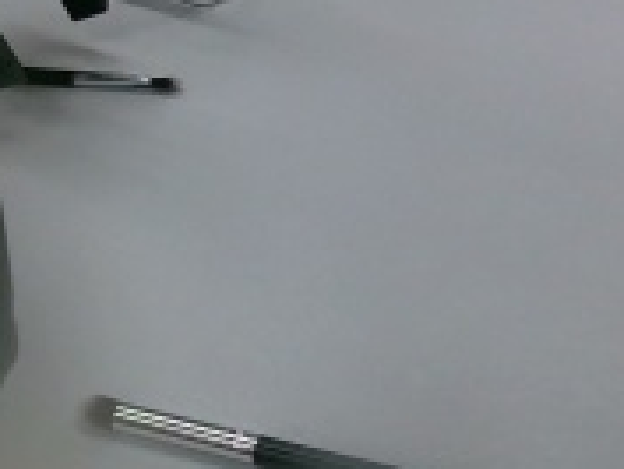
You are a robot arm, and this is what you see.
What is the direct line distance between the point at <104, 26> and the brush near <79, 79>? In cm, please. roughly 7.0 cm
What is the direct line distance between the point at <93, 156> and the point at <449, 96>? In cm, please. roughly 15.9 cm
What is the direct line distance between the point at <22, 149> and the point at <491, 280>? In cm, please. roughly 20.4 cm
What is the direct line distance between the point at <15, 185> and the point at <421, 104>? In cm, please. roughly 17.6 cm
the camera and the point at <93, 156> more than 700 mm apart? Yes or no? no
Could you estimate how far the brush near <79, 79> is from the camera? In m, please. roughly 0.366 m
